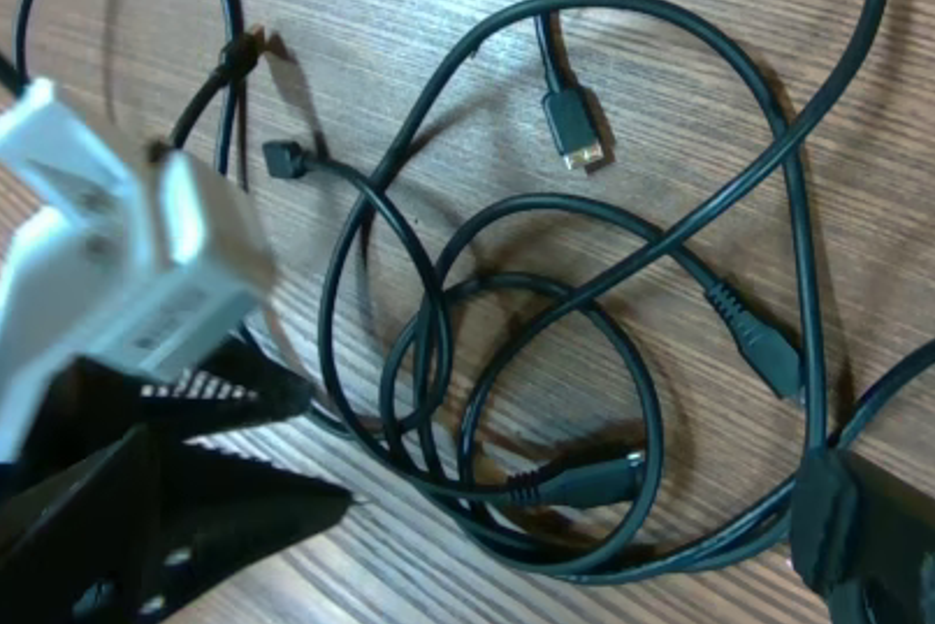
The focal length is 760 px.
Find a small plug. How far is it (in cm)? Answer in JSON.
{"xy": [569, 112], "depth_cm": 25.0}
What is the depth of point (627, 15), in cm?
24.8
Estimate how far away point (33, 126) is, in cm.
16.7
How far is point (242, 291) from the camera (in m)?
0.167
